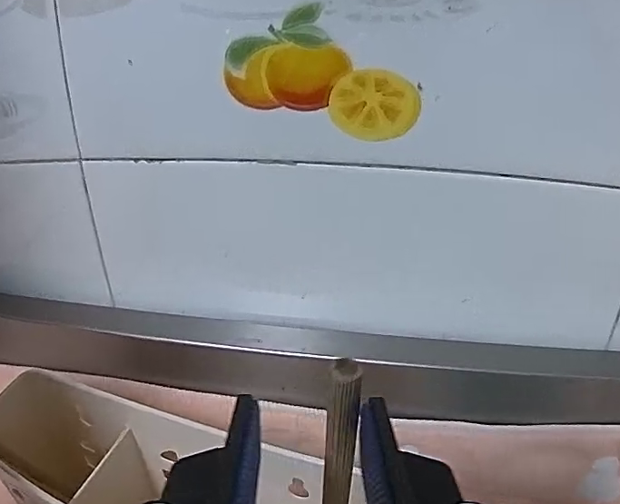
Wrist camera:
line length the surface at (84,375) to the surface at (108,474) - 13.3 centimeters.
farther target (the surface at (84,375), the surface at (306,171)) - The surface at (84,375).
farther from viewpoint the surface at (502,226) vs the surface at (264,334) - The surface at (264,334).
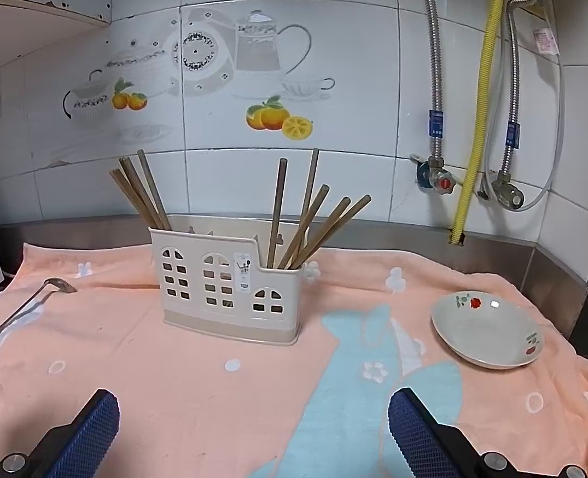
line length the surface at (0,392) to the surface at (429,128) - 70.0 centimeters.
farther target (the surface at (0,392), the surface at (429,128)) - The surface at (429,128).
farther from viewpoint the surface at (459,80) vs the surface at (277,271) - The surface at (459,80).
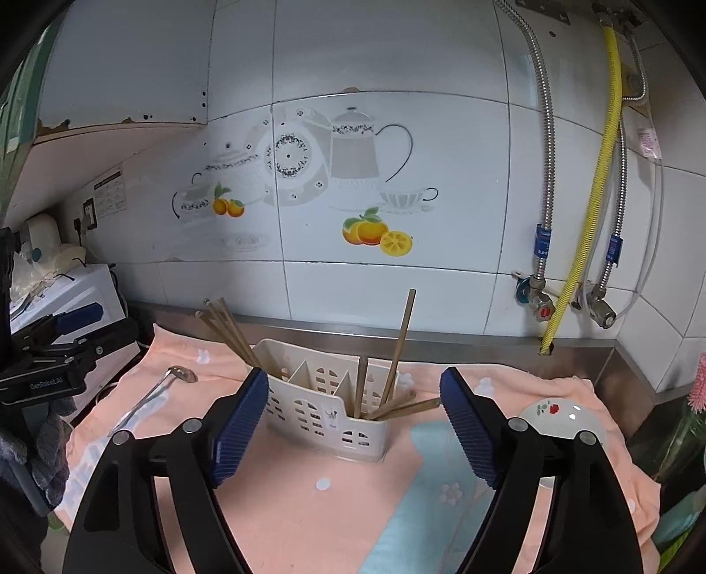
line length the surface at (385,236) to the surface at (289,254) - 15.3 centimeters.
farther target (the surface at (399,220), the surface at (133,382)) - The surface at (133,382).
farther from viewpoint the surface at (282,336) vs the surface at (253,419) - The surface at (282,336).
